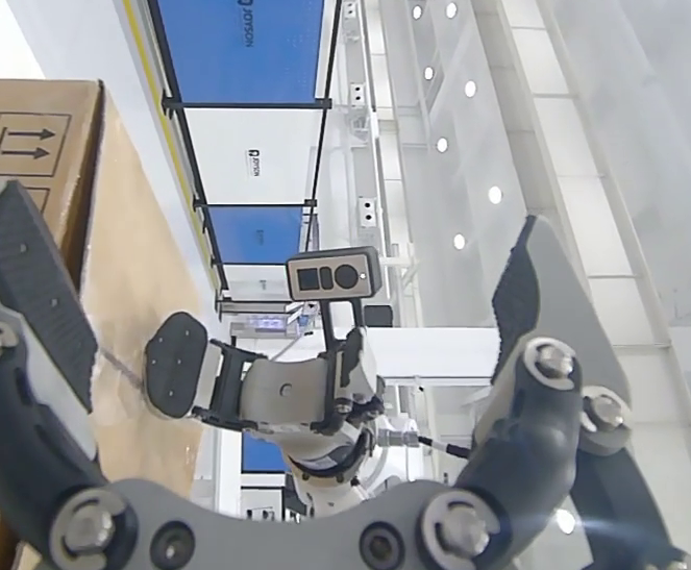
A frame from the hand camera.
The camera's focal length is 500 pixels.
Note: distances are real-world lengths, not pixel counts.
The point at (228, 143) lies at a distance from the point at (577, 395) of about 3.78 meters.
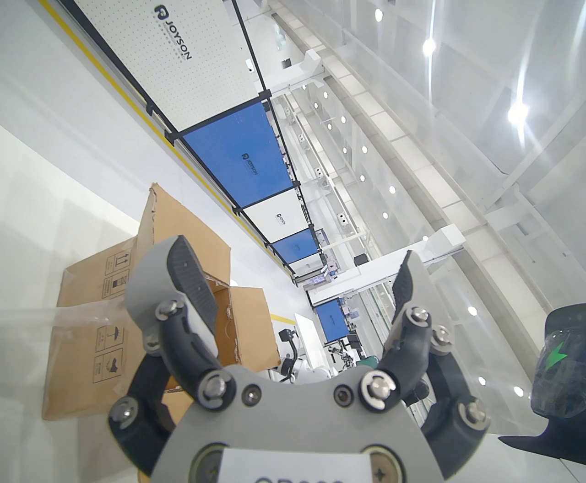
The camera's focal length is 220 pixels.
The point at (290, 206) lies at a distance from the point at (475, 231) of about 4.41 meters.
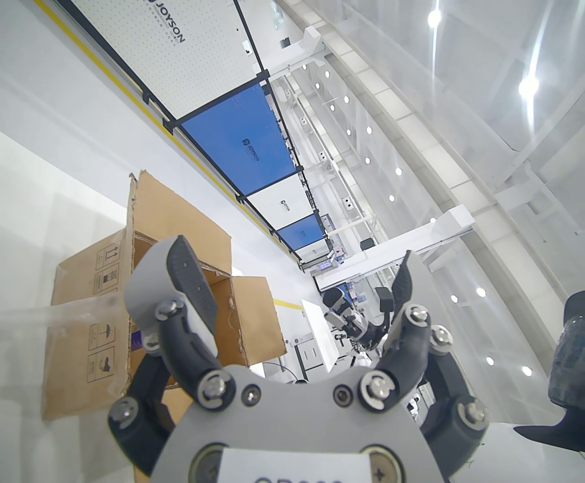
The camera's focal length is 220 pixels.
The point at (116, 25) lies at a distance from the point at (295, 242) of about 4.42 meters.
